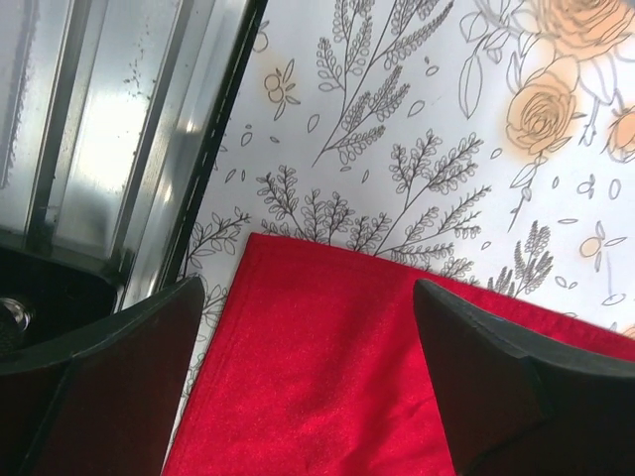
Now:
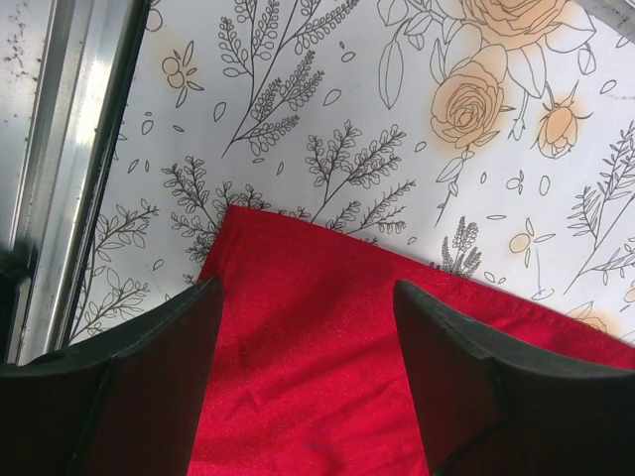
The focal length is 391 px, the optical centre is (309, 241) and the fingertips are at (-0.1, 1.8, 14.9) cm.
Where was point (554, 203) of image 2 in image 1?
[624, 207]
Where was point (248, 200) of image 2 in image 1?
[334, 207]
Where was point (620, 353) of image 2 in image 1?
out of view
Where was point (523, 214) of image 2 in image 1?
[594, 218]
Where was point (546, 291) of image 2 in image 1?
[617, 296]
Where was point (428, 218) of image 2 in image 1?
[502, 223]
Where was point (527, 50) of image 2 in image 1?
[598, 59]
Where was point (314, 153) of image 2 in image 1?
[397, 161]
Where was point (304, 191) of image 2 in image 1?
[387, 198]
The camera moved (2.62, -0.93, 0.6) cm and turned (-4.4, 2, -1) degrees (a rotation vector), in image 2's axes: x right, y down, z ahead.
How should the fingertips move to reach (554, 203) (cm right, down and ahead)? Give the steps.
Match in image 1: (624, 207)
Lens distortion: small
With the camera's turn undone = (624, 207) rotated by (4.4, -2, 1) degrees = (606, 183)
Parallax in x = 606 − 554 = 52 px
Pixels from centre = 606 − 309 = 297 px
Depth = (focal length × move right − pixels from centre × move ahead) ÷ parallax = (391 × 2.62 − 297 × 0.6) ÷ 52 = (1024.42 − 178.2) ÷ 52 = 846.22 ÷ 52 = 16.3 cm
Right of the camera ≈ 10.4 cm
Down from the camera ≈ -1.6 cm
Offset = (right, down, depth) − fingertips = (10.4, -1.6, 16.3) − (-0.1, 1.8, 14.9) = (10.5, -3.4, 1.4) cm
Would closing now pinch that exact spot? no
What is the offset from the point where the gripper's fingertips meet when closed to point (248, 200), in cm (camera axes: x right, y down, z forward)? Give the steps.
Match in image 1: (334, 207)
Lens distortion: small
With the camera's turn undone = (334, 207) rotated by (4.4, -2, 1) degrees = (321, 177)
Parallax in x = 321 − 248 = 73 px
Pixels from centre = 321 − 309 = 12 px
Depth = (focal length × move right − pixels from centre × move ahead) ÷ parallax = (391 × 2.62 − 12 × 0.6) ÷ 73 = (1024.42 − 7.2) ÷ 73 = 1017.22 ÷ 73 = 13.9 cm
Right of the camera = (x − centre x) × depth ÷ focal length = (248 − 309) × 13.9 ÷ 391 = -2.2 cm
Down from the camera = (y − centre y) × depth ÷ focal length = (200 − 241) × 13.9 ÷ 391 = -1.5 cm
Offset = (right, down, depth) − fingertips = (-2.2, -1.5, 13.9) − (-0.1, 1.8, 14.9) = (-2.1, -3.3, -1.0) cm
Would closing now pinch that exact spot? no
